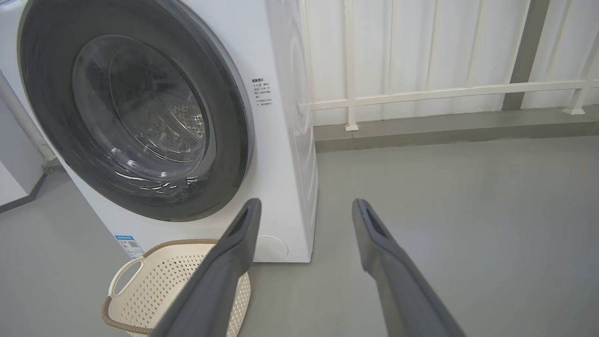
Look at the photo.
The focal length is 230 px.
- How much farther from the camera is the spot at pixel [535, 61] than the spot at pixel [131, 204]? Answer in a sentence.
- Depth-wise, the spot at pixel [535, 61] exceeds the spot at pixel [131, 204] by 47.4 cm.
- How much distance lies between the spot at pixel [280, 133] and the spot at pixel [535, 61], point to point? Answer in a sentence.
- A straight line from the spot at pixel [280, 133] to the spot at pixel [535, 61] would be 133.2 cm long.
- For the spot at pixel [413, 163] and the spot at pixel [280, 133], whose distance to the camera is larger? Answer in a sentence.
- Of the spot at pixel [413, 163] and the spot at pixel [280, 133], the more remote from the camera is the spot at pixel [413, 163].
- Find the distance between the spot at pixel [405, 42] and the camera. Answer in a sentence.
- From the viewpoint of this photo, the spot at pixel [405, 42] is 106.3 cm away.
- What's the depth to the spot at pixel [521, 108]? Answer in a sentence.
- The z-distance from the camera to the spot at pixel [521, 108] is 117.3 cm.
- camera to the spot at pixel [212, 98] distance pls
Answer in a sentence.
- The z-distance from the camera to the spot at pixel [212, 98] is 37.9 cm.
